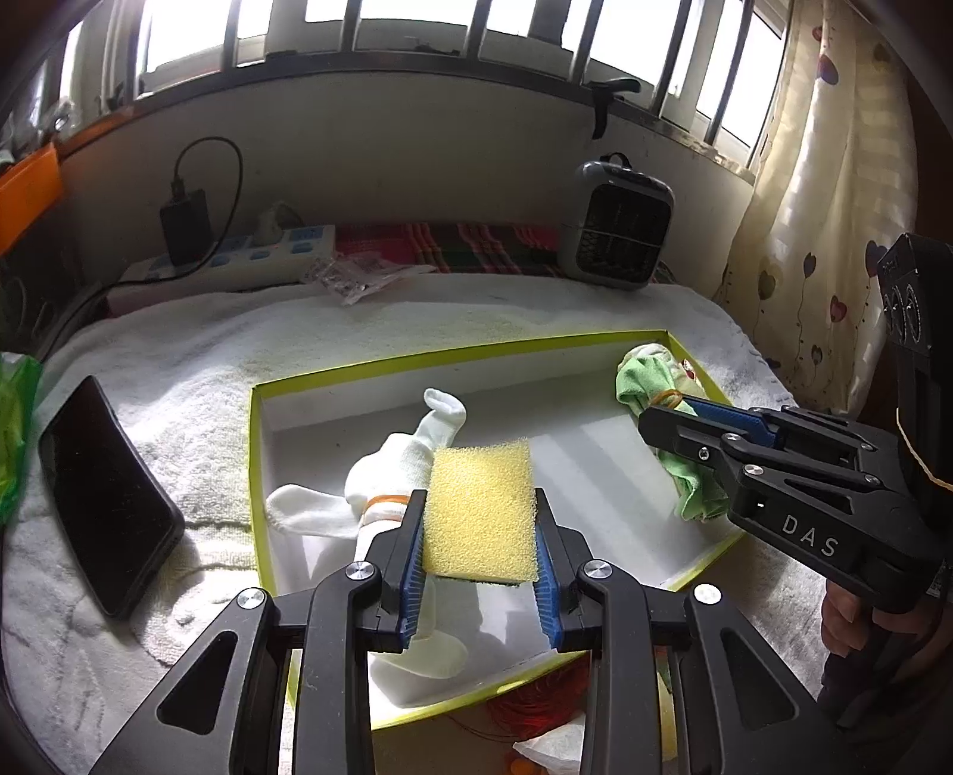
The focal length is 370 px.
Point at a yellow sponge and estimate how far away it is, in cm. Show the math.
Position in the image: (481, 496)
Edge pixels: (424, 515), (534, 510)
Size in pixels = √((534 − 424)² + (515 − 510)²) = 110 px
Physical size ≈ 3.2 cm
Distance from the camera = focal length × physical size ÷ size in pixels = 370 × 3.2 ÷ 110 = 10.8 cm
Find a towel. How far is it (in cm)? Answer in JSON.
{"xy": [650, 369], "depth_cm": 16.5}
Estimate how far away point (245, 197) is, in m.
0.308
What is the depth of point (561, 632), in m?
0.064
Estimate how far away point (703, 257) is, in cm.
55.8
